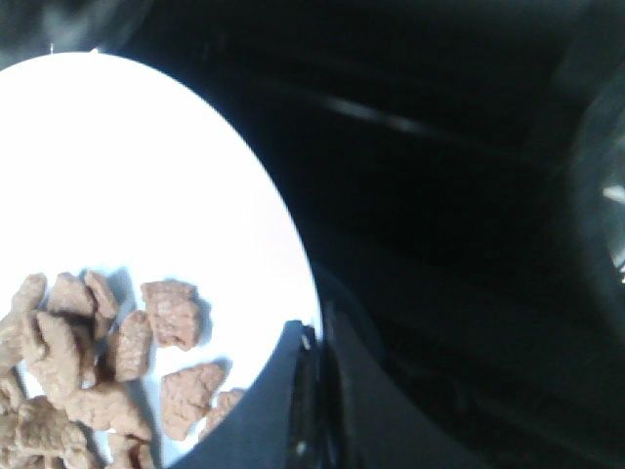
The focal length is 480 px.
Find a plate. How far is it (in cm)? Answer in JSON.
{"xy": [129, 183], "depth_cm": 14.8}
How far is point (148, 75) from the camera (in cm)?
12.4
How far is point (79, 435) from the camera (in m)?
0.15
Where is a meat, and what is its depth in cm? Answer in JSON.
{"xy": [187, 390], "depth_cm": 14.0}
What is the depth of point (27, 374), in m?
0.16
